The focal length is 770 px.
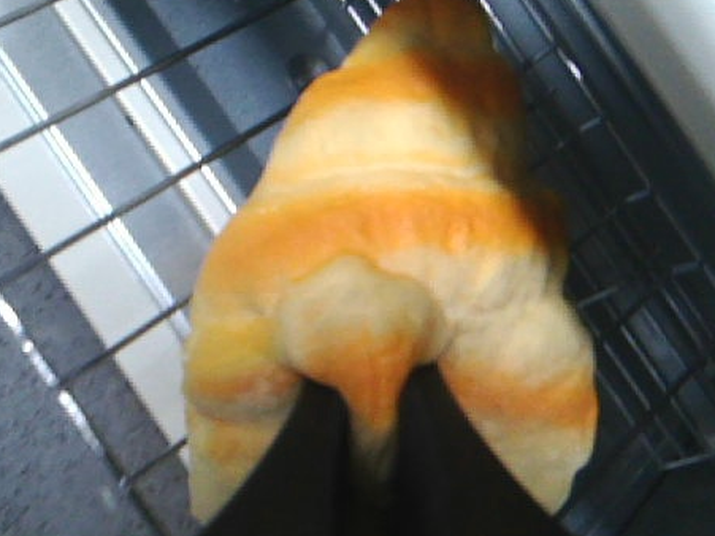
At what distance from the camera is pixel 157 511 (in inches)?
8.81

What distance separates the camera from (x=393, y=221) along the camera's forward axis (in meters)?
0.112

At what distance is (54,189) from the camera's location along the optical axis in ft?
0.636

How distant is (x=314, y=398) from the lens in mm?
102

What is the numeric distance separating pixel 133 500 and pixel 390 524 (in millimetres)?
139

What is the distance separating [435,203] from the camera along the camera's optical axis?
0.114 meters

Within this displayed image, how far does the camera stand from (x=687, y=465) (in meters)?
0.245

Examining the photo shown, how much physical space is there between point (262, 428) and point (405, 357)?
2.4 cm

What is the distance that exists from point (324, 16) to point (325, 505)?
0.636 feet

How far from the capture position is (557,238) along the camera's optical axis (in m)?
0.122

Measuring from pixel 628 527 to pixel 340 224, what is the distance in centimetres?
18.1

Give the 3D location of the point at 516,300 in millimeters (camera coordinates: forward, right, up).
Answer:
(113, 23, -5)

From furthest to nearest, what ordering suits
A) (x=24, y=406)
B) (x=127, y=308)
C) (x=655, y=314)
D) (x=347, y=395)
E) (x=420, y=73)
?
(x=655, y=314) → (x=24, y=406) → (x=127, y=308) → (x=420, y=73) → (x=347, y=395)

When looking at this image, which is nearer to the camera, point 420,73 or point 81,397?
point 420,73

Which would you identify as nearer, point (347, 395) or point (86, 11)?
point (347, 395)

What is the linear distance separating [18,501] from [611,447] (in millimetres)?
177

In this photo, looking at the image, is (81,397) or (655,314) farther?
(655,314)

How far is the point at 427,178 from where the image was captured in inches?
4.57

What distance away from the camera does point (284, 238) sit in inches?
4.57

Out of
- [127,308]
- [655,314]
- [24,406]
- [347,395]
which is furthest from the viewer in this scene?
[655,314]

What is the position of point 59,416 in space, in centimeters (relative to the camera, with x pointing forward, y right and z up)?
(21.9, -8.1, -4.0)

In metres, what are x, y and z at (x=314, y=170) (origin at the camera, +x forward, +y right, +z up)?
(0.122, -0.007, 0.015)
